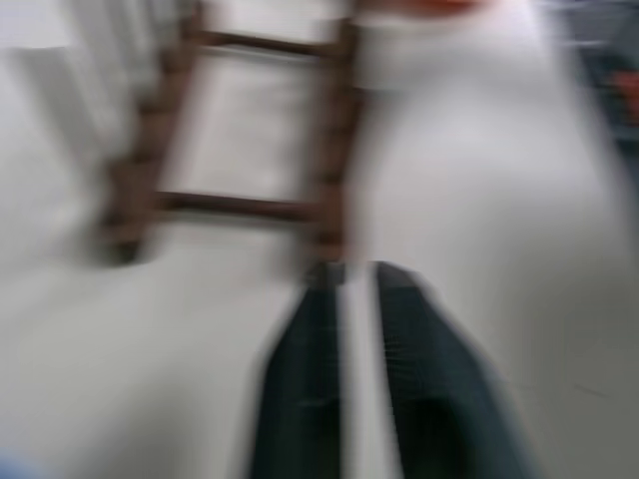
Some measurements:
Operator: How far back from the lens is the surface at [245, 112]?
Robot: Approximately 25.5 centimeters.
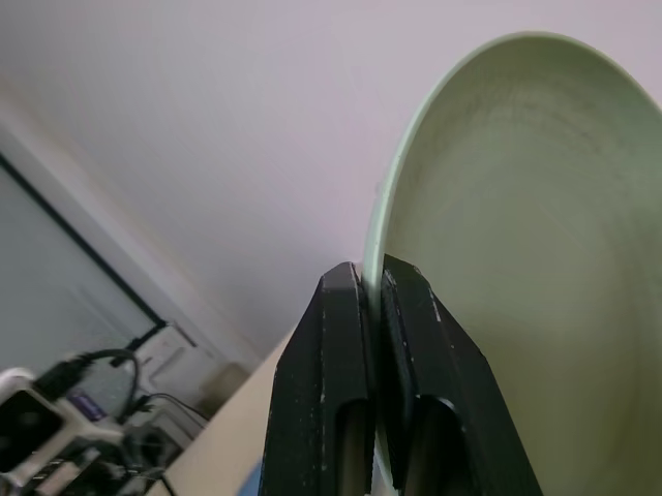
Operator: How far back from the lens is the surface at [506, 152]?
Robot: Approximately 14.3 centimeters.
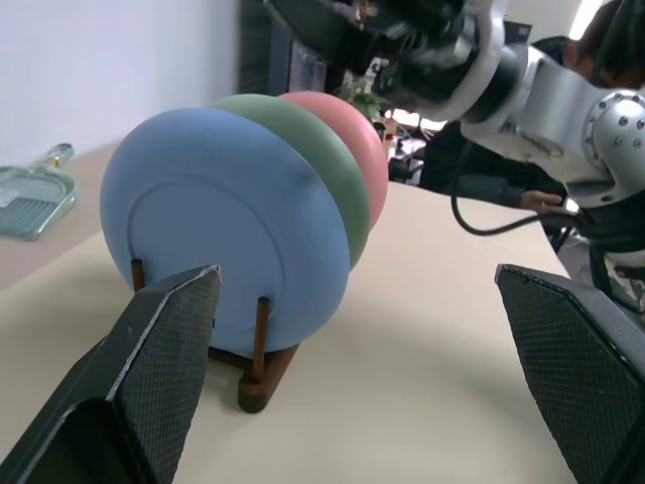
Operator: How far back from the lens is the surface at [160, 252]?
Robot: Approximately 26.4 centimeters.
